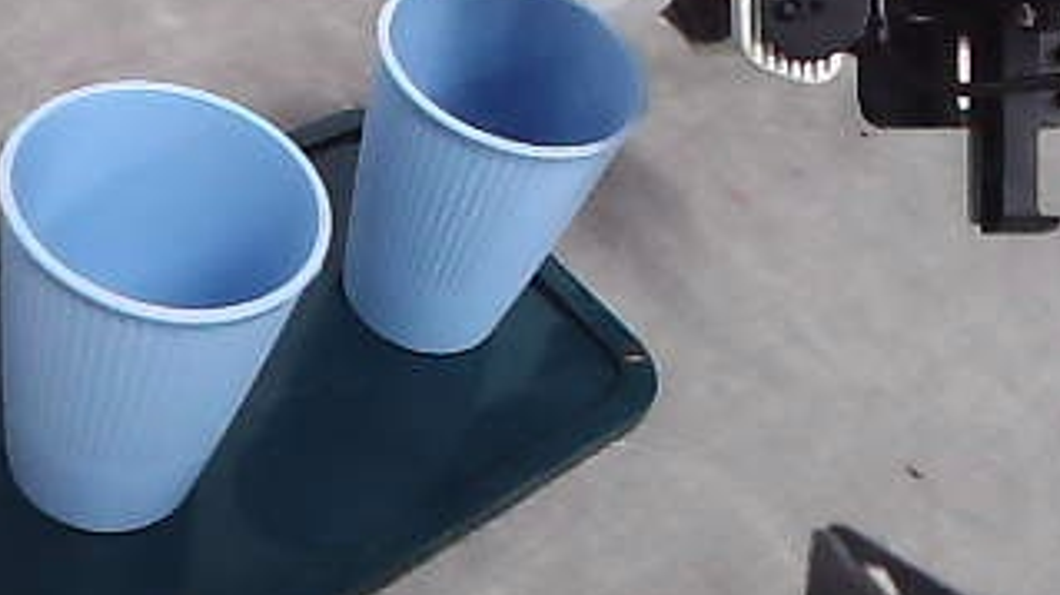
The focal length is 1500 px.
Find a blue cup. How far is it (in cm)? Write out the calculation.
Position in the image: (167, 224)
Opposite edges: (161, 83), (171, 508)
Span in pixels = √((171 − 161)² + (508 − 83)²) = 425 px
Real span ≈ 11.9 cm
Distance = focal length × real span / span in pixels = 1500 × 11.9 / 425 = 42.0 cm
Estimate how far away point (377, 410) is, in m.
0.483
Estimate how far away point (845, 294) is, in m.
0.586
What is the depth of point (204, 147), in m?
0.408
